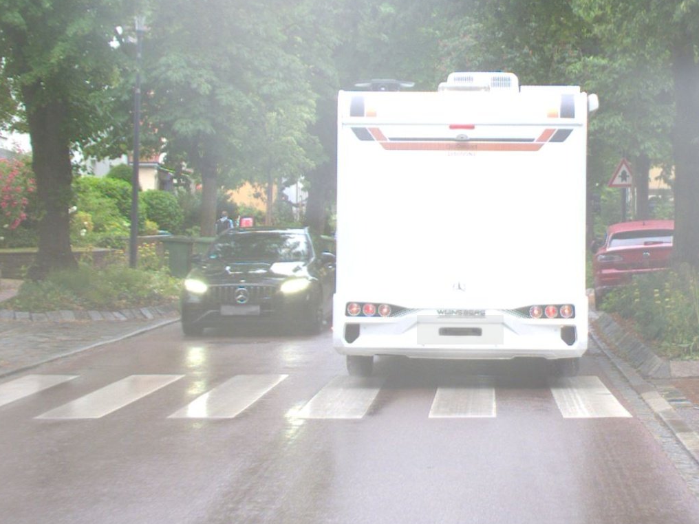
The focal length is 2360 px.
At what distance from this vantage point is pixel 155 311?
34.7m

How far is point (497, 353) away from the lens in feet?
66.5

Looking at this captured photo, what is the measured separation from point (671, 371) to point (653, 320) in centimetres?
801

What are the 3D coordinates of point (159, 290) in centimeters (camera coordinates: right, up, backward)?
(-297, -44, -3709)

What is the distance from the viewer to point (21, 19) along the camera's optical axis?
32.9 metres

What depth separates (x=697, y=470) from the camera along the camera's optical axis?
45.5 ft

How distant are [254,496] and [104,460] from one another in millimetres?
2378

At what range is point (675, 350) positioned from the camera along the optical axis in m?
23.5

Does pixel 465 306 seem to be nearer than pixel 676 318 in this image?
Yes

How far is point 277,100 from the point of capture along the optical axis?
53.6 m

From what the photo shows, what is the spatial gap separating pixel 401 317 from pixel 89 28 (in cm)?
1296

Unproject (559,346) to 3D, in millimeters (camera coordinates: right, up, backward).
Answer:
(1801, -722, -20179)

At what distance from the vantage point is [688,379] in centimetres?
2183

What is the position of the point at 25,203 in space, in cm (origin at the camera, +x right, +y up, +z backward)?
(-778, 141, -5711)

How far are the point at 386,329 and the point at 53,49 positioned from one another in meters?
13.7

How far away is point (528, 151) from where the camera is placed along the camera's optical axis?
20.3 meters

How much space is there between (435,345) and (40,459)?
604cm

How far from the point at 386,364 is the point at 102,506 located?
26.4 ft

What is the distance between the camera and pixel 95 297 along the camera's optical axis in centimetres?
3460
